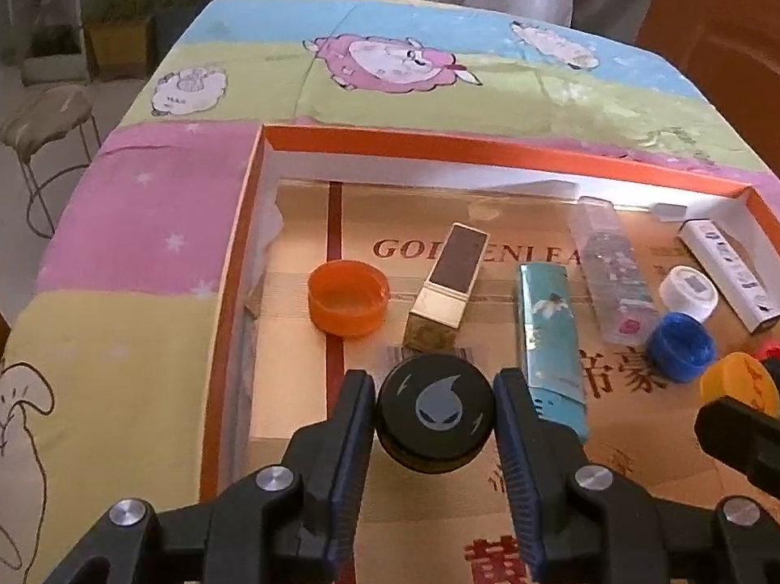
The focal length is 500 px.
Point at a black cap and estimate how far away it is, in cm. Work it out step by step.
Location: (434, 415)
Edges: (434, 352), (434, 473)
Size in the image = 473 − 352 = 121 px
Real size ≈ 3.0 cm
Depth = focal length × real size ÷ size in the image = 500 × 3.0 ÷ 121 = 12.4 cm
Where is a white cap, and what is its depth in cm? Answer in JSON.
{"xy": [689, 290], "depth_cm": 21.8}
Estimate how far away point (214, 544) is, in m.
0.061
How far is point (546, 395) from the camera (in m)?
0.162
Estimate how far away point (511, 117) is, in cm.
33.0
